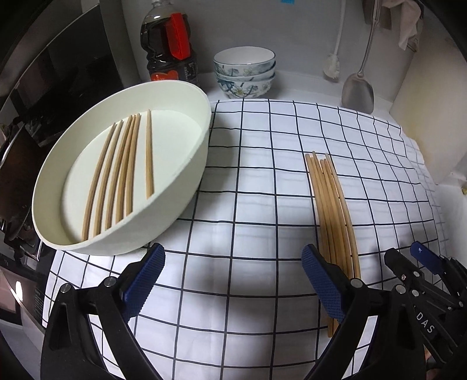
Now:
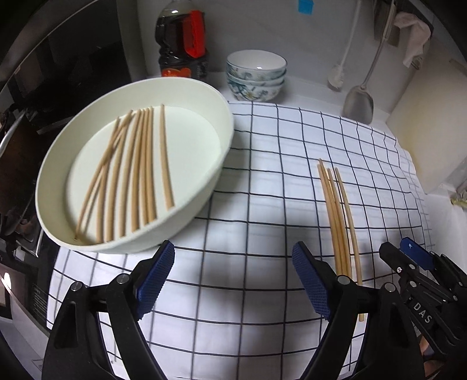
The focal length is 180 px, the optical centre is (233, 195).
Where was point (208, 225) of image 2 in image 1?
[193, 226]
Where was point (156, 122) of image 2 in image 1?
[143, 126]
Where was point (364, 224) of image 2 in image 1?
[369, 220]
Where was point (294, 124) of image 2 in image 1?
[288, 117]
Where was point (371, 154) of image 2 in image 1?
[375, 144]
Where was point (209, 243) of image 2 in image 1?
[192, 245]
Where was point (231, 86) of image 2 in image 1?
[221, 84]
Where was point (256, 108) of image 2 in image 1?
[247, 105]
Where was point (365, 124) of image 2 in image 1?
[366, 113]
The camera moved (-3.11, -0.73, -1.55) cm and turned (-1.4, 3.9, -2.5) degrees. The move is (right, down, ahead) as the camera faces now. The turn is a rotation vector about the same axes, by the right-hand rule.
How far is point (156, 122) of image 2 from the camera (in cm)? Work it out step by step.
Same point in image 1: (143, 126)
Lens distortion: too large to triangulate
Depth ≈ 26.5 cm
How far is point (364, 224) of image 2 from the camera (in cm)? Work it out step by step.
Same point in image 1: (369, 220)
Lens distortion: too large to triangulate
Depth ≈ 22.0 cm
